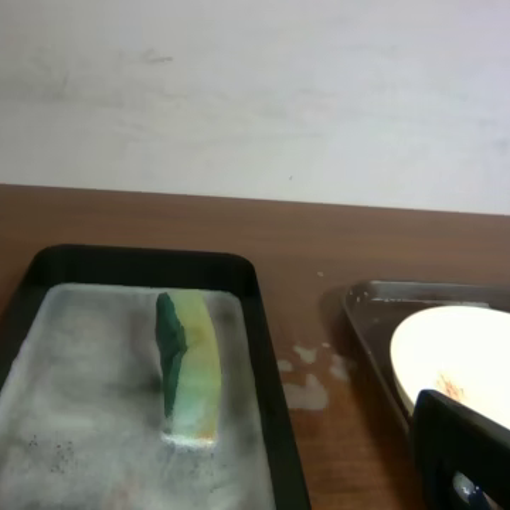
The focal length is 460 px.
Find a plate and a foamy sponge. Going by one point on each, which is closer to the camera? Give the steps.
Plate: at (509, 366), depth ≈ 35.8 cm
Foamy sponge: at (184, 332), depth ≈ 29.8 cm
Depths: 29.8 < 35.8
Closer to the camera: foamy sponge
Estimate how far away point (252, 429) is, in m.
0.290
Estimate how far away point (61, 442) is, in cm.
27.3
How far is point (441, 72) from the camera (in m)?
0.541
